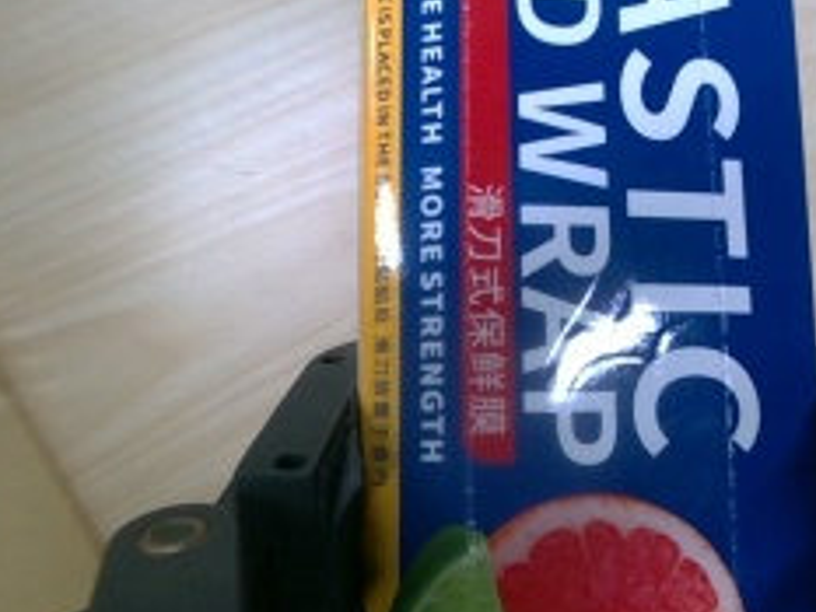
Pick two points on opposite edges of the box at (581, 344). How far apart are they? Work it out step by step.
Actual span: about 5.3 cm
Edge pixels: (362, 344), (814, 344)
Span in the image = 814 - 362 = 452 px
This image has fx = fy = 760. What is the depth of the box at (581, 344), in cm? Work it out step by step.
Distance = focal length * actual span / span in the image = 760 * 5.3 / 452 = 8.9 cm
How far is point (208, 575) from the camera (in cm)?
6.4
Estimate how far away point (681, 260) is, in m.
0.090
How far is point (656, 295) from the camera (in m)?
0.089
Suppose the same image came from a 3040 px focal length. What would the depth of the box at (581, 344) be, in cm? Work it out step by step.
Distance = focal length * actual span / span in the image = 3040 * 5.3 / 452 = 35.6 cm
